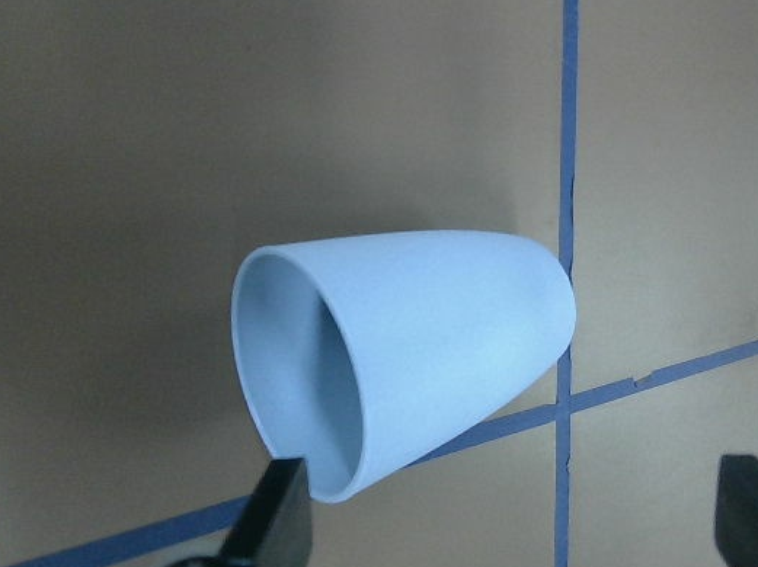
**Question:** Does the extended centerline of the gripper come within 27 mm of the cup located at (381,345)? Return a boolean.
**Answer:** false

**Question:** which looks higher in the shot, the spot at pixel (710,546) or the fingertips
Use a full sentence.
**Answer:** The fingertips are higher in the shot.

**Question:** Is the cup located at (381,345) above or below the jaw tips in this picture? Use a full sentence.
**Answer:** In the picture, the cup located at (381,345) is above the jaw tips.

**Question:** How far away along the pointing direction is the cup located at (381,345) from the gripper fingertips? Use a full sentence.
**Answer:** Depth-wise, along the approach, the cup located at (381,345) lies in front of the fingers by 27 mm.

